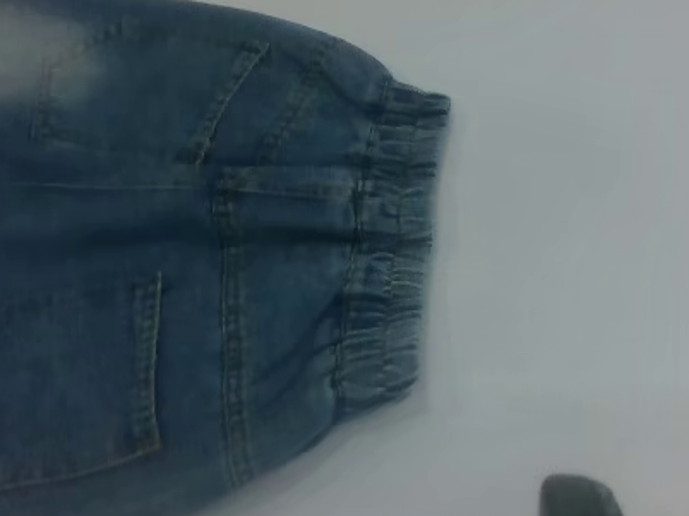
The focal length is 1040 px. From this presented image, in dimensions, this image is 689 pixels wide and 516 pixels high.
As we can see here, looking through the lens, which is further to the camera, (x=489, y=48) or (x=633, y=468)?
(x=489, y=48)

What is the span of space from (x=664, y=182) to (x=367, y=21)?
0.713 feet

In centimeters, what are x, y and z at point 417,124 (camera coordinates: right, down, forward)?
(4.1, -7.5, 58.6)

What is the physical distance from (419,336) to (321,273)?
60 millimetres

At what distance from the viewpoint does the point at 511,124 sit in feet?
1.95

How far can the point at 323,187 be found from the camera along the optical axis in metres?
0.55

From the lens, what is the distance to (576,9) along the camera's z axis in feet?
2.14

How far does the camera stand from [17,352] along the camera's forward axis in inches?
20.46

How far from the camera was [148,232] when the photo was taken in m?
0.55

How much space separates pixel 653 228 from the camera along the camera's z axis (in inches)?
21.18

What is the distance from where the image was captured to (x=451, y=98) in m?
0.61

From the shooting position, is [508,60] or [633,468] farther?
[508,60]

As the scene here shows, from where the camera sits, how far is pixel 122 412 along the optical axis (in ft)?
1.61

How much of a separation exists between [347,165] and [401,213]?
0.04m

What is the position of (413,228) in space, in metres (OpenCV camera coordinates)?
(0.036, -0.015, 0.541)

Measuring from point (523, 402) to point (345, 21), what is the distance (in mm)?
293
